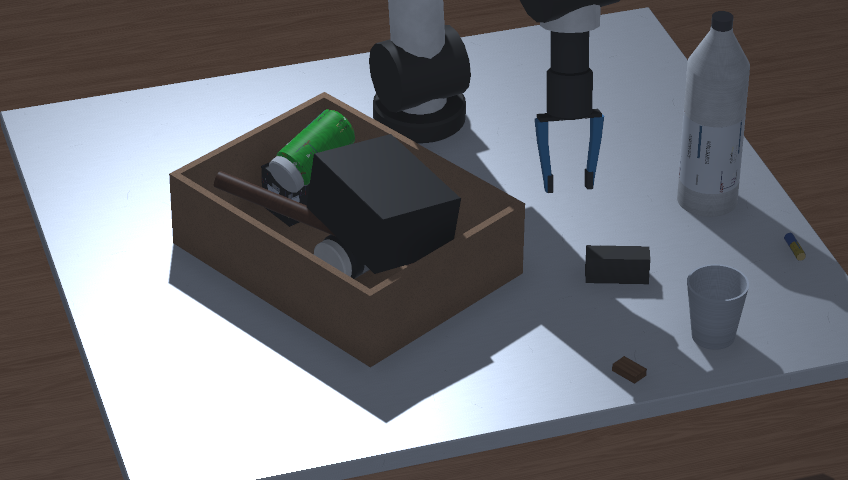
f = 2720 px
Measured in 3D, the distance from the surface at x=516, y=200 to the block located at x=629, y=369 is 0.3 m.
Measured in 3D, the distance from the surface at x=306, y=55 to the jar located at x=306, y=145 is 1.9 m.
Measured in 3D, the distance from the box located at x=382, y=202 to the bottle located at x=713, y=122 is 0.5 m.
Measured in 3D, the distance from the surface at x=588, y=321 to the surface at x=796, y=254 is 0.3 m.
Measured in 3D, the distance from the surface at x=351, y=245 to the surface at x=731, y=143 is 0.6 m.
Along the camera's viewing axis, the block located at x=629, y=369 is 3.6 m out.
